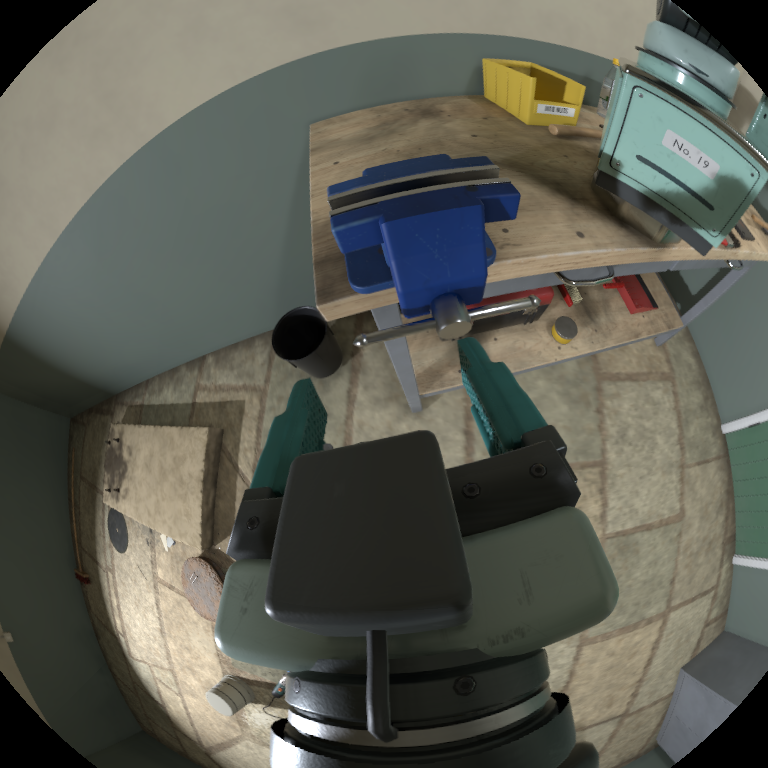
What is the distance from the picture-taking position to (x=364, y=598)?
0.031 meters

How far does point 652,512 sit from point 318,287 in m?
1.556

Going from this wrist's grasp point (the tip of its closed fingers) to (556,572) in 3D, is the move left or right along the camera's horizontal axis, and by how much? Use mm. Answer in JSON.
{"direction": "right", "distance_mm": 31}

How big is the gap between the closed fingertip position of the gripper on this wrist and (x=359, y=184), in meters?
0.161

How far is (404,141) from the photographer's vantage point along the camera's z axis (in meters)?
0.410

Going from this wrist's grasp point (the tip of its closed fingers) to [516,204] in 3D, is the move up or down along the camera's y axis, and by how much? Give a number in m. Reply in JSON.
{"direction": "up", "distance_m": 0.132}

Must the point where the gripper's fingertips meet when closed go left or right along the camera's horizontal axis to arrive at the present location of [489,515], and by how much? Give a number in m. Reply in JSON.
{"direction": "right", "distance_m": 0.022}

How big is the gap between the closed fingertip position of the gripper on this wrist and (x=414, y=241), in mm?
103

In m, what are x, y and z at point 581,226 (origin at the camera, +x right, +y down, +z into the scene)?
(0.270, -0.215, 0.289)

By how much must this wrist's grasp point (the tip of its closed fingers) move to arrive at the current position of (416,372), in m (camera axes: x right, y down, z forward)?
(0.106, -0.036, 0.802)

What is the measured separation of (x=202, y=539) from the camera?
3.483 feet

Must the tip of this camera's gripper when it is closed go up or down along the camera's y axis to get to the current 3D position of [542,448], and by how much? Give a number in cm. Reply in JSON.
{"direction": "down", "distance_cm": 2.0}

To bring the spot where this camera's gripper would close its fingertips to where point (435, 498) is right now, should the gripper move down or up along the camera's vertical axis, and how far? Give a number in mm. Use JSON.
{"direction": "down", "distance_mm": 20}

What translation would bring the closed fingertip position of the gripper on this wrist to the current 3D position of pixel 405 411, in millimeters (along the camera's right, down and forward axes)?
(86, 115, 1019)

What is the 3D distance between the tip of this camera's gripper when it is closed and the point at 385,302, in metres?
0.196

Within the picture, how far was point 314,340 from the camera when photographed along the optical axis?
52.51 inches

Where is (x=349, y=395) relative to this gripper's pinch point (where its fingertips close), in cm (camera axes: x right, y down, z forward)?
(-15.2, 5.2, 108.6)

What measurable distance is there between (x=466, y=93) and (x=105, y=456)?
9.625 ft

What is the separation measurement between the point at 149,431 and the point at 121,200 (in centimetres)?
130.0

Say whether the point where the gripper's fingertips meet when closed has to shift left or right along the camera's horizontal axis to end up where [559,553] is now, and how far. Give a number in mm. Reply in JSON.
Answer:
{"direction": "right", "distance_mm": 33}
